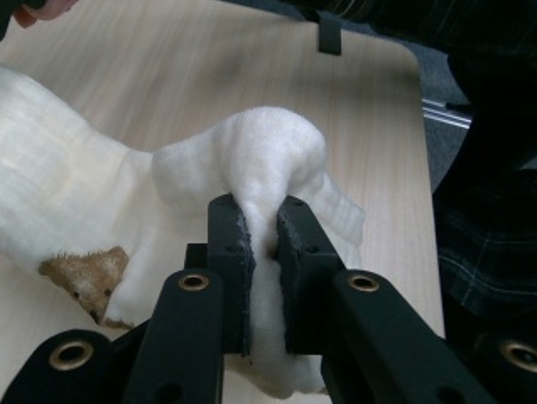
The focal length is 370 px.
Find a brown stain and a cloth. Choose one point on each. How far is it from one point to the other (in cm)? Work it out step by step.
Brown stain: pixel (86, 274), depth: about 11.9 cm
Cloth: pixel (29, 181), depth: about 13.3 cm
Difference across the image: about 4.1 cm
Depth difference = 13.3 - 11.9 = 1.4 cm
Straight-line distance = sqrt(difference across the image^2 + depth difference^2) = sqrt(4.1^2 + 1.4^2) = 4.3 cm
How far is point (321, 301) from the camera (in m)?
0.080
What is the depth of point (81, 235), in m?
0.129
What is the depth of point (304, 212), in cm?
9.7
